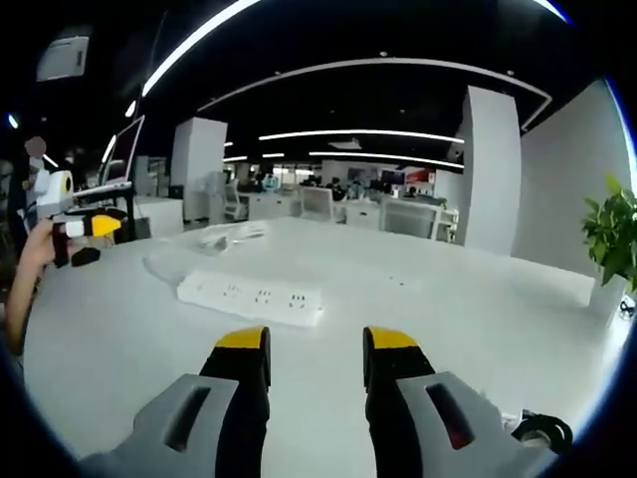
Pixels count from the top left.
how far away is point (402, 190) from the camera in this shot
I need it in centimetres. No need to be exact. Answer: Somewhere near 463cm.
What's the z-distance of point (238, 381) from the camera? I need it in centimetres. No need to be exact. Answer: 6cm.
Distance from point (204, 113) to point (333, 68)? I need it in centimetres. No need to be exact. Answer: Around 334cm.
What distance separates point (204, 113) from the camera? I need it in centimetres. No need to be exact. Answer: 383cm, roughly.
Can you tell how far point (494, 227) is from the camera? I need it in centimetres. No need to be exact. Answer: Around 186cm.
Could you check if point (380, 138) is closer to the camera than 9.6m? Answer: Yes
